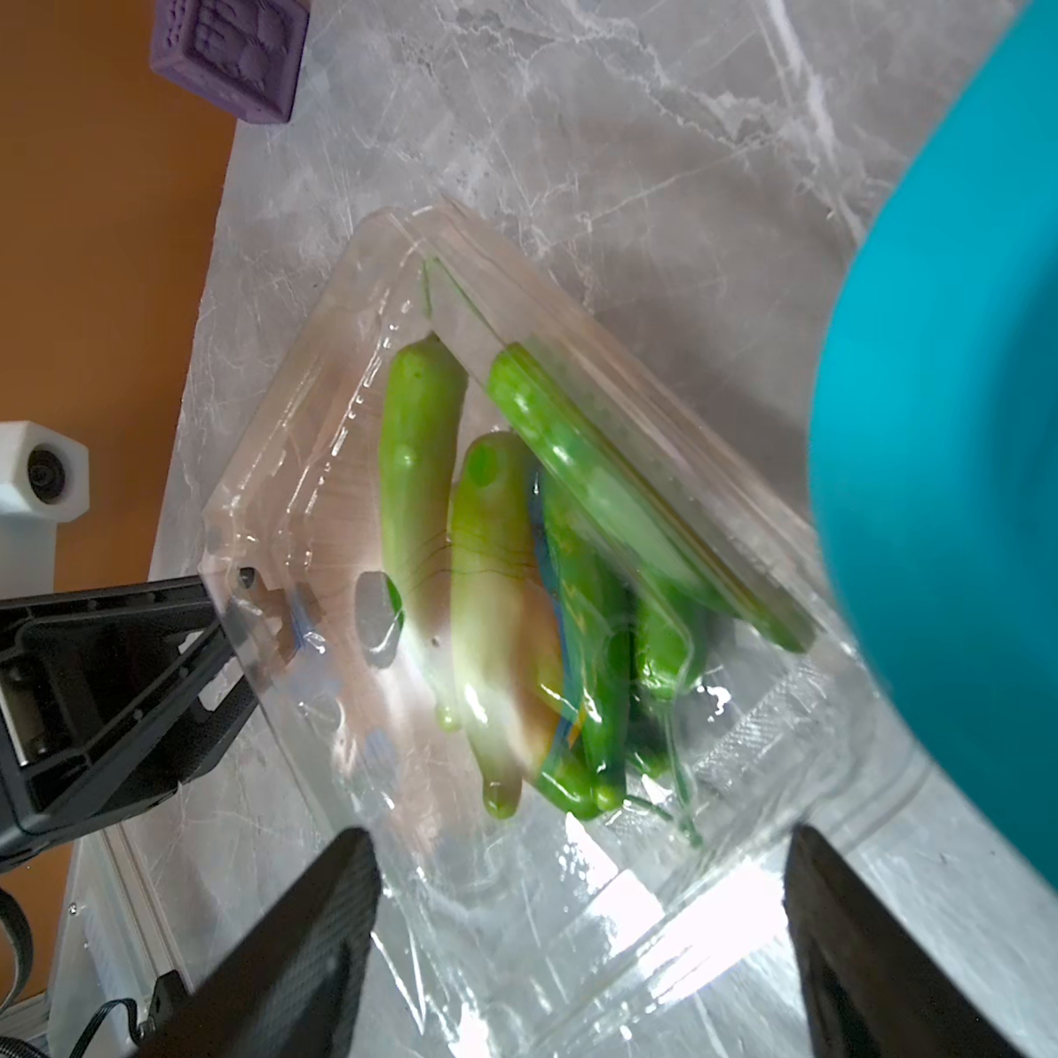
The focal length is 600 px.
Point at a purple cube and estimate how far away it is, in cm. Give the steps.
Location: (224, 46)
Edges: (152, 49), (300, 64)
Size in the image = √((300 - 152)² + (64 - 49)²) = 149 px
Actual size ≈ 7.7 cm
Depth = focal length · actual size / size in the image = 600 · 7.7 / 149 = 31.0 cm
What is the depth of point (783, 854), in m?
0.157
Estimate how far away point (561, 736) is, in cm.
14.6
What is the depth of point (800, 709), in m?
0.156
